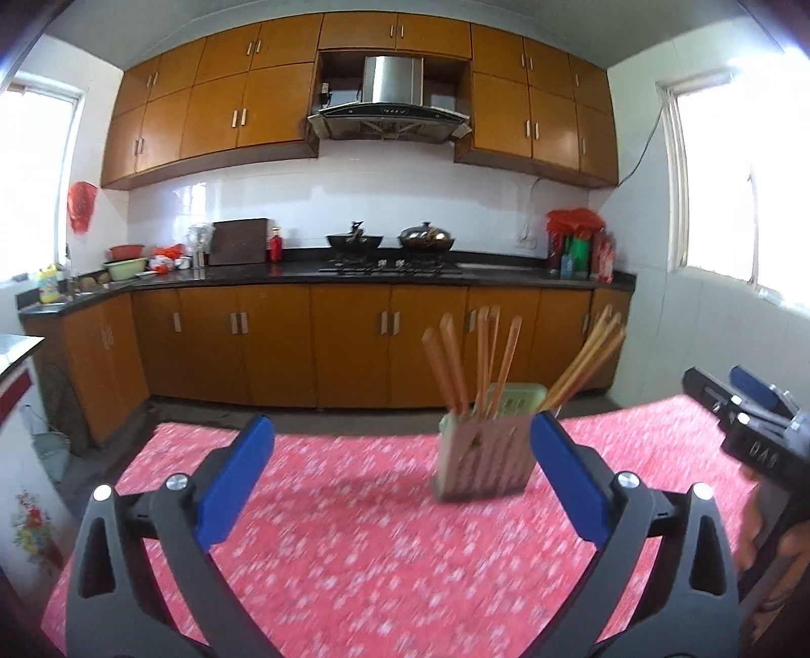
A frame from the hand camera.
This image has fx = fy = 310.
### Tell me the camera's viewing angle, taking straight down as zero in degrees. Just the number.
73

